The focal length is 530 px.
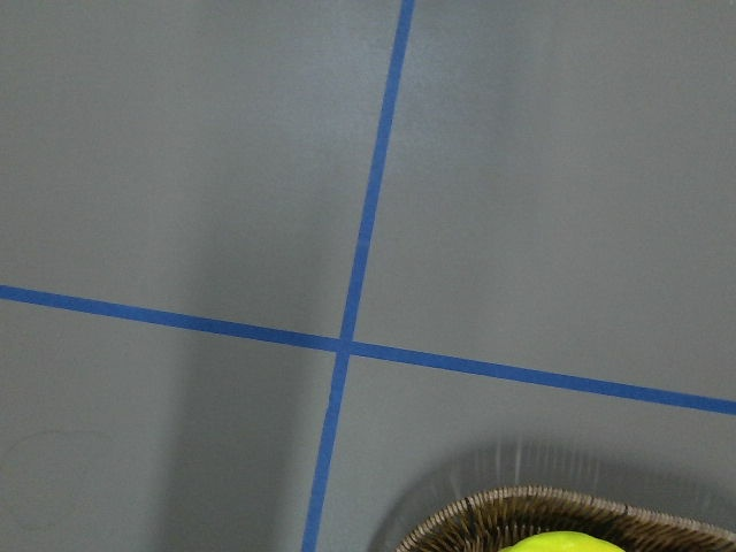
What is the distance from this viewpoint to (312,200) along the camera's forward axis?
15.91 inches

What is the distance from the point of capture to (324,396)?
15.33 inches

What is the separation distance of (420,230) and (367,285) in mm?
58

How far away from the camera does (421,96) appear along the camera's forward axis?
413 millimetres

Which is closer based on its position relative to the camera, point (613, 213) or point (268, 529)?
point (268, 529)

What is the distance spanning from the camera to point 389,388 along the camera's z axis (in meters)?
0.391

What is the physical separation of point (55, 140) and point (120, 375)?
18.7 centimetres

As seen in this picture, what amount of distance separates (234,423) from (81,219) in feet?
0.632

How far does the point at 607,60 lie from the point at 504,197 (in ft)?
0.458

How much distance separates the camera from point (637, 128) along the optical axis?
0.413 m

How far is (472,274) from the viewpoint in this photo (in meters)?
0.400

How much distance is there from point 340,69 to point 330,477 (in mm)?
309

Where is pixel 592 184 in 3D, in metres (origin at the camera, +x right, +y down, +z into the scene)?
(0.173, -0.069, 0.408)

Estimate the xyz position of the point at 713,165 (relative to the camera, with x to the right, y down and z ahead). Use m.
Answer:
(0.268, -0.085, 0.411)

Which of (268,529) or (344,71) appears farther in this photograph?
(344,71)

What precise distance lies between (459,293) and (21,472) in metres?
0.344

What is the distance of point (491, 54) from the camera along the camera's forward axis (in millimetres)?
417

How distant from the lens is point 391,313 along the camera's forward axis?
396mm

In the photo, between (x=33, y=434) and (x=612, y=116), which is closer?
(x=33, y=434)

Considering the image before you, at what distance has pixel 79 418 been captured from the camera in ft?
1.264

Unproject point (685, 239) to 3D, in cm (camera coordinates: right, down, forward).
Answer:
(24.3, -2.6, 40.5)
